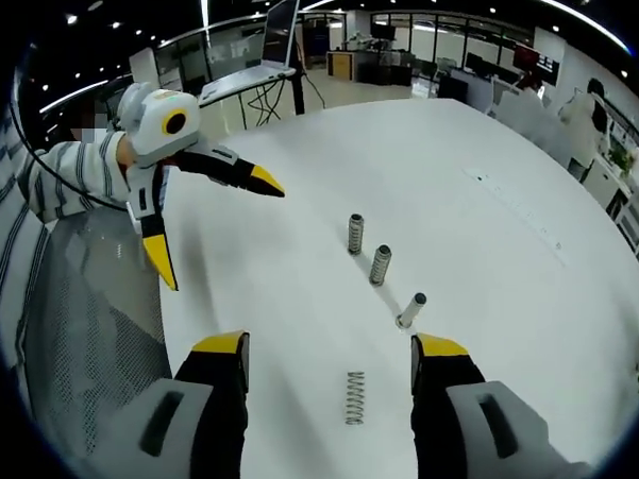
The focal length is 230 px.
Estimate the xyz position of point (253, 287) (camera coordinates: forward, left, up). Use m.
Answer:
(0.252, 0.077, -0.056)

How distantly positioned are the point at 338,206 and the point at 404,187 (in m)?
0.12

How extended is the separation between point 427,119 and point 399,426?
0.74 m

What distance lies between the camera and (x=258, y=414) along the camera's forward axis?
0.16 meters

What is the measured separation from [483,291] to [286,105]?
10.449ft

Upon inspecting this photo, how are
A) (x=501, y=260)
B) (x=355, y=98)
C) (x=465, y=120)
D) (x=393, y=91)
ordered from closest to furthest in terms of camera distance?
1. (x=501, y=260)
2. (x=465, y=120)
3. (x=355, y=98)
4. (x=393, y=91)

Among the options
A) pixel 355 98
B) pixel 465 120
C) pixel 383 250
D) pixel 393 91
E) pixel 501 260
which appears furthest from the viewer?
pixel 393 91

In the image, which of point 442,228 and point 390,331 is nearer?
point 390,331

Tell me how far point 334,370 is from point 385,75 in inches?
194.96

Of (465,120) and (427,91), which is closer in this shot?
(465,120)

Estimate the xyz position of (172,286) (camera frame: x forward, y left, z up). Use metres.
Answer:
(0.149, 0.117, -0.037)

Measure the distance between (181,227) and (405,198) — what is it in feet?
1.22

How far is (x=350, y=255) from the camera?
27.2 cm

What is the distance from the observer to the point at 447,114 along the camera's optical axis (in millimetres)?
628

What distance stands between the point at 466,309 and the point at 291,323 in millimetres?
196

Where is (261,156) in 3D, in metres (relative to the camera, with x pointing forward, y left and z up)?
(0.451, 0.126, 0.178)

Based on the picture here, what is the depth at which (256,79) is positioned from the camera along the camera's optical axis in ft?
1.56

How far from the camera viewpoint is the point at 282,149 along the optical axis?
1.526ft

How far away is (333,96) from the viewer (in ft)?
9.95

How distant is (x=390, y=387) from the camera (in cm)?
17.0

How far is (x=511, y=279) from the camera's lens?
22.1 centimetres

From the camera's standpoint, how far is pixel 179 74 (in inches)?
142.17

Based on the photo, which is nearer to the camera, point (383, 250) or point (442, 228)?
point (383, 250)
